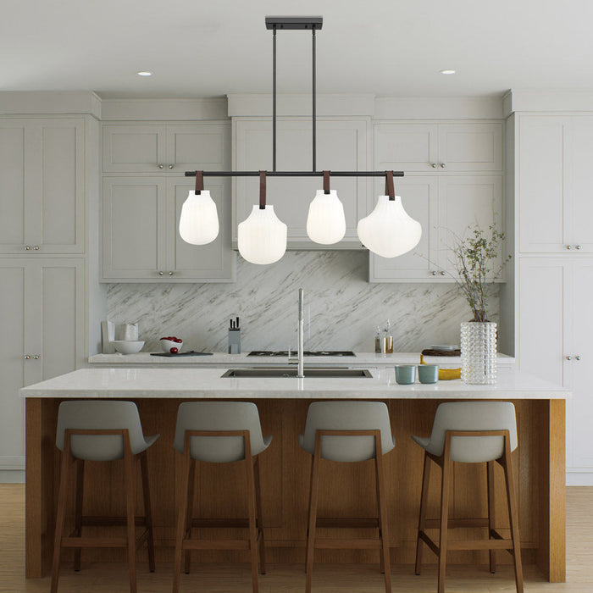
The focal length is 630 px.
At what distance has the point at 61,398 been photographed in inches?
129

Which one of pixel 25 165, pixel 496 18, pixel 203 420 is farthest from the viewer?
pixel 25 165

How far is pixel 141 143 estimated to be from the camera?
4.86m

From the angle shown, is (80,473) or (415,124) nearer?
(80,473)

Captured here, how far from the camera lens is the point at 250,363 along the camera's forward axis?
4.62m

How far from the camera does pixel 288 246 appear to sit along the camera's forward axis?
16.1 ft

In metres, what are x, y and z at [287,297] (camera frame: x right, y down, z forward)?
(-0.07, 0.01, 5.17)

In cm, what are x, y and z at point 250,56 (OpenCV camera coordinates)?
(-29, -152, 397)

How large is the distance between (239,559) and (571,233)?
10.8ft

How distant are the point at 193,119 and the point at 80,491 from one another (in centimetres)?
292

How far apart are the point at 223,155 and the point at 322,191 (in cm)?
224

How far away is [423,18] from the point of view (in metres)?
3.39

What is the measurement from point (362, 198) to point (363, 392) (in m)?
2.23

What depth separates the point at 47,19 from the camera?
341 centimetres

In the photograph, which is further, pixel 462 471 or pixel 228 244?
pixel 228 244

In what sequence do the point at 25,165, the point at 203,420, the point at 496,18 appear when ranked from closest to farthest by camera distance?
1. the point at 203,420
2. the point at 496,18
3. the point at 25,165

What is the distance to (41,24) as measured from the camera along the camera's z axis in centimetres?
348

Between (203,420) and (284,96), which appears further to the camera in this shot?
(284,96)

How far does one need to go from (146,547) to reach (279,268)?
101 inches

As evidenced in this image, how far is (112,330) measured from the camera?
500cm

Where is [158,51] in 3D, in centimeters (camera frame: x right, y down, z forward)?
(-85, -152, 387)

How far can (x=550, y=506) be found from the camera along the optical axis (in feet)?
9.90

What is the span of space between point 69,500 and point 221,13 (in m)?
2.66
